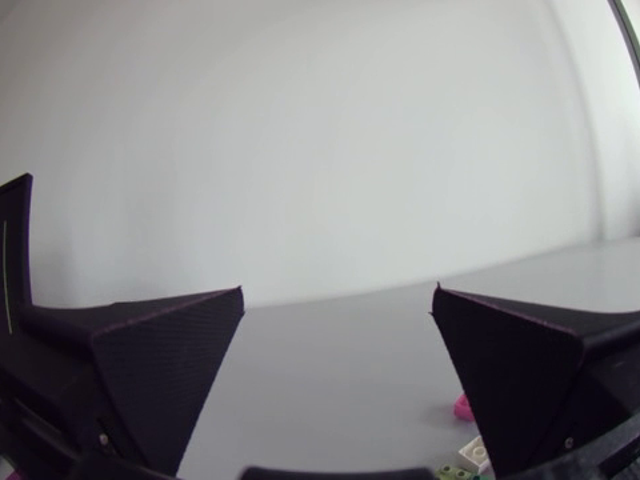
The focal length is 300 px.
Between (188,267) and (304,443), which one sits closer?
(304,443)

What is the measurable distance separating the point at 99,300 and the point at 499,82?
1510mm

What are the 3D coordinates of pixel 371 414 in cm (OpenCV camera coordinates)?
(6.2, 22.4, 33.9)

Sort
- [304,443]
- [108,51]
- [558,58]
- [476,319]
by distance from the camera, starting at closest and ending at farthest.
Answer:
[476,319], [304,443], [558,58], [108,51]

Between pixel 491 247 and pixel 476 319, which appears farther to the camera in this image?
pixel 491 247

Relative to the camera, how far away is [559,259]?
26.66 inches

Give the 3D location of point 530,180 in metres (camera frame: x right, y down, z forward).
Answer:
(0.630, -0.168, 0.740)

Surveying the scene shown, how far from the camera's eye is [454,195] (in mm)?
759

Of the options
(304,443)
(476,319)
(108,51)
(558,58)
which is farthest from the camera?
(108,51)

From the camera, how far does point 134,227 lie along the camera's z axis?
0.81 m

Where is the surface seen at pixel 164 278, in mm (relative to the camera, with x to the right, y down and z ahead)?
(-474, 122, 836)

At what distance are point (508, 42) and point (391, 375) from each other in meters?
0.99

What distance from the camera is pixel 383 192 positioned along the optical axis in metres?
0.77

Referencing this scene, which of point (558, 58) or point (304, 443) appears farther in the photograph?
point (558, 58)

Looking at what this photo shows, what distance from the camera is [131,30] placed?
27.89 inches

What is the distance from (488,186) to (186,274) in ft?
2.98

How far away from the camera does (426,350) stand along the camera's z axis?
1.520ft

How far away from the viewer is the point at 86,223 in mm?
823

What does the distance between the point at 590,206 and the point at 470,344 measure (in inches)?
44.04

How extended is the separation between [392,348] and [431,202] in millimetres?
432

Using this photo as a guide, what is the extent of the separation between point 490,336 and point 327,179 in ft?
2.37

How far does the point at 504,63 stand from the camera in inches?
26.94

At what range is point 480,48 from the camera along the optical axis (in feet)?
2.24
